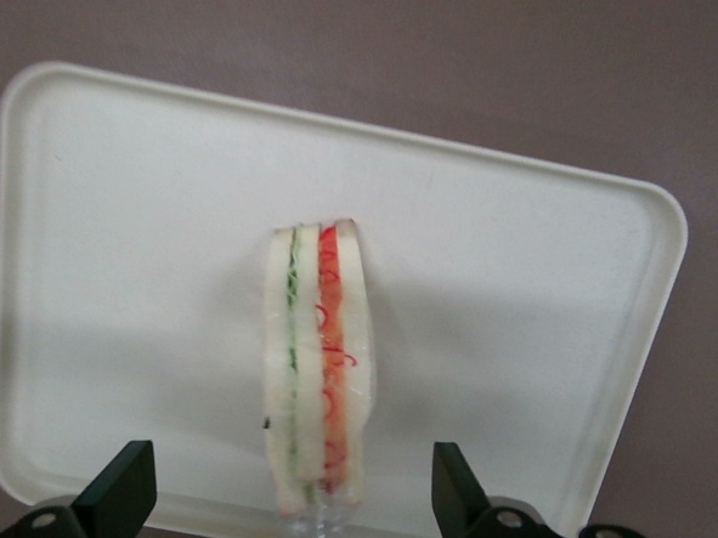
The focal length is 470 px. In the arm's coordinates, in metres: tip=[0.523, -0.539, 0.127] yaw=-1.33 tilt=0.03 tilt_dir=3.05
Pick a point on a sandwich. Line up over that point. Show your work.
Sandwich: at (320, 366)
Where the gripper would land: (307, 385)
Gap right in the picture ~ 0.006 m
Gap up in the picture ~ 0.008 m
Picture right, in the arm's axes = (cos(yaw), sin(yaw)) = (cos(-1.33), sin(-1.33)) = (0.238, -0.971)
Picture up, in the arm's axes = (-sin(yaw), cos(yaw)) = (0.971, 0.238)
Move = gap right * picture right + gap up * picture up = 0.006 * (0.238, -0.971) + 0.008 * (0.971, 0.238) = (0.009, -0.004) m
Target = tip + move = (0.523, -0.539) + (0.009, -0.004) = (0.532, -0.543) m
Length of the move = sqrt(0.009**2 + (-0.004)**2) = 0.010 m
Lined up to begin with (within 0.02 m)? 0.010 < 0.02, so yes
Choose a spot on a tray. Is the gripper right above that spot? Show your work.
Tray: at (124, 243)
Where the gripper would land: (307, 385)
Gap right in the picture ~ -0.108 m
Gap up in the picture ~ 0.063 m
Picture right, in the arm's axes = (cos(yaw), sin(yaw)) = (cos(-1.33), sin(-1.33)) = (0.238, -0.971)
Picture up, in the arm's axes = (-sin(yaw), cos(yaw)) = (0.971, 0.238)
Move = gap right * picture right + gap up * picture up = -0.108 * (0.238, -0.971) + 0.063 * (0.971, 0.238) = (0.035, 0.120) m
Target = tip + move = (0.523, -0.539) + (0.035, 0.120) = (0.558, -0.419) m
Length of the move = sqrt(0.035**2 + 0.120**2) = 0.125 m
Lined up (within 0.02 m)? 0.125 >= 0.02, so no
